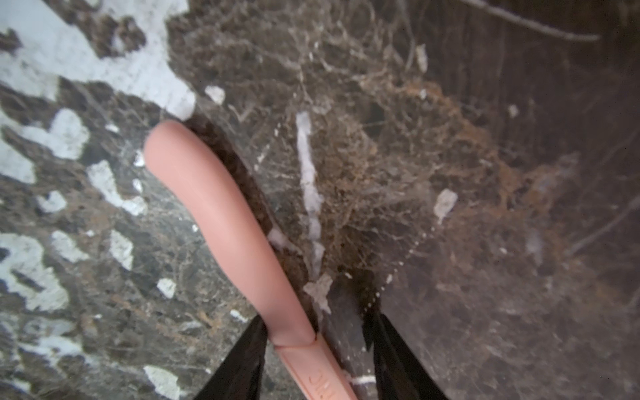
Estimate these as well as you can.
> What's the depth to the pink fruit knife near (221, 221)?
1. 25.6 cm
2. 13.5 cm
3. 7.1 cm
3. 7.1 cm
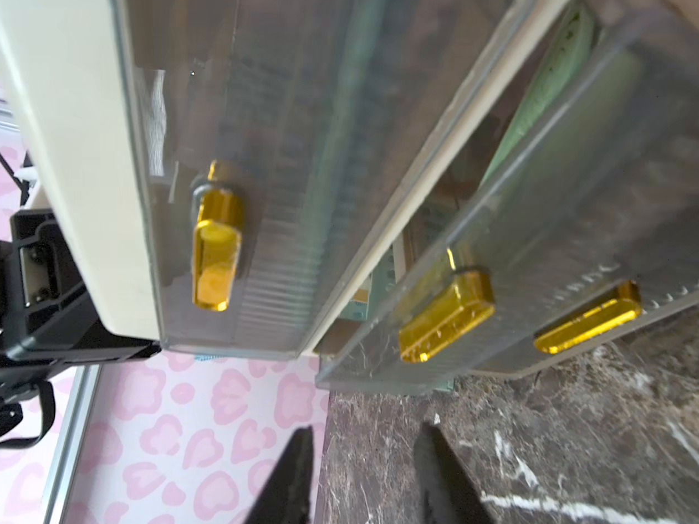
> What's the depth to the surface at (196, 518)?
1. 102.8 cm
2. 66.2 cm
2. 66.2 cm
